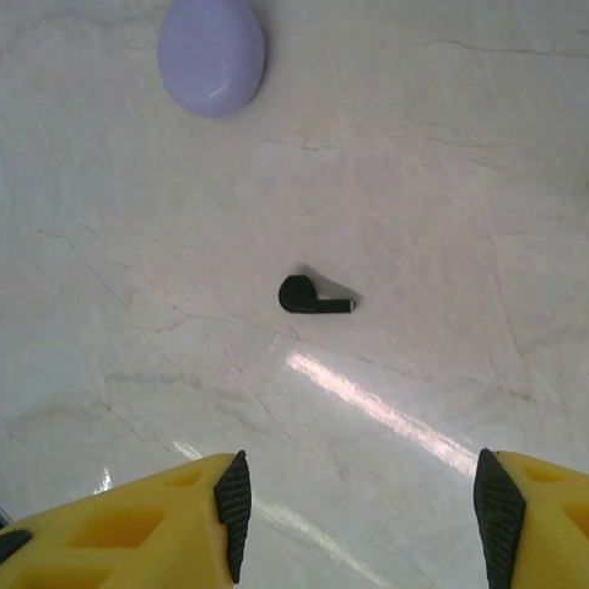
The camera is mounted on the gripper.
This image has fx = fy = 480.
[request] In the wrist-mounted camera's picture, how far above or below the tool's aim does the round lavender case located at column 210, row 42 appear, in millimeters? Leave out the unit. Count down as positive.
[reply] -79
[request] lateral offset of the round lavender case from the gripper fingers, in millimeters? Leave out the unit. Use signs: + is right.
[reply] -58
[request] By how much should the gripper move forward to bring its tips level with the round lavender case, in millimeters? Leave out the unit.
[reply] 143
[request] How far is the black earbud from my fingertips, in millimeters? Leave out the unit.
[reply] 113
